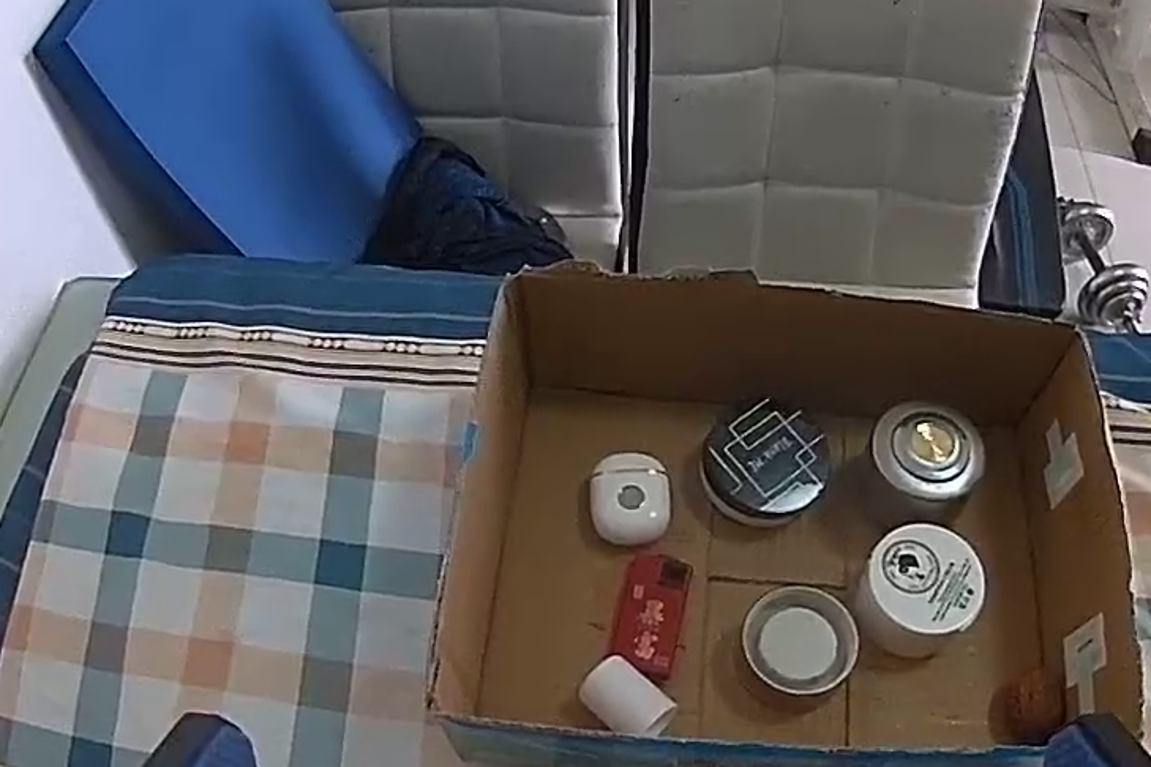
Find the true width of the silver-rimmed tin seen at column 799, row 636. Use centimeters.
6.5 centimeters

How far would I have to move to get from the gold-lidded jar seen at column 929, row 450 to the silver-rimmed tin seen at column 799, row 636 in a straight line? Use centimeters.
13.0 centimeters

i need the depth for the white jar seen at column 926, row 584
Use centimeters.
51.4 centimeters

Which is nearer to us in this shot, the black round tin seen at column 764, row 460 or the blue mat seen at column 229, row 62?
The black round tin

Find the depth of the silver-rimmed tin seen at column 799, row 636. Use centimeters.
51.9 centimeters

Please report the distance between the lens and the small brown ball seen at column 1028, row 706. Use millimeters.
506 millimeters

